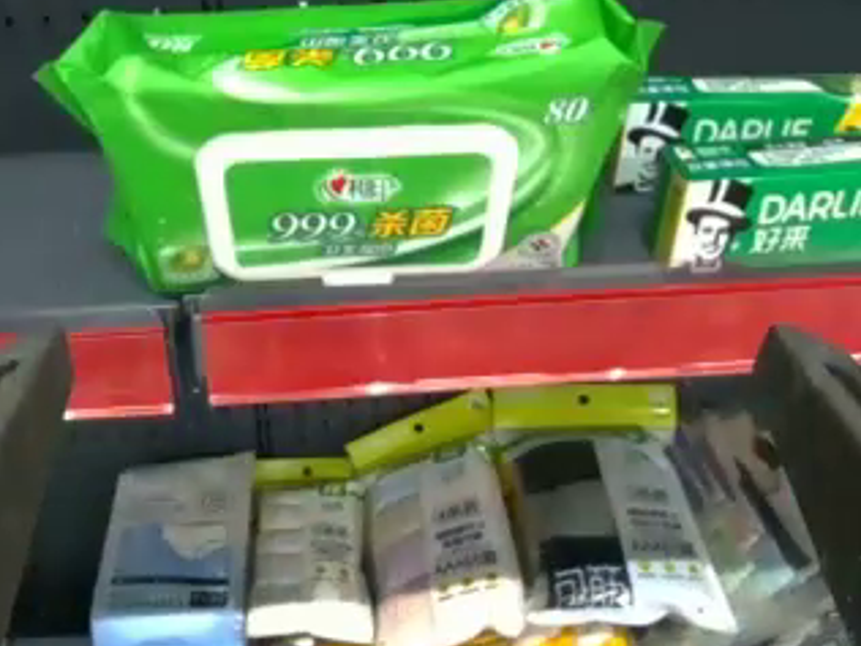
Would a block dropped immediately to the image-left of the pale blue packet at 170,581 crowd the space between the pale blue packet at 170,581 and the green pack?
no

Reading the picture as a north-up map, is the green pack further south than the pale blue packet at 170,581?
no

If a detector's box slid from the pale blue packet at 170,581 onto the green pack by mistake, did it slide left or right?
right

Does the pale blue packet at 170,581 fall short of being as far from the camera as the green pack?
no

Suppose a depth sensor's output is colored so far things are bright and near things are dark. Which of the pale blue packet at 170,581 or the green pack shows up brighter?
the pale blue packet

Using screen coordinates where y increases downward, is the dy needed to move a cursor from the pale blue packet at 170,581 to the green pack positive or negative?
negative

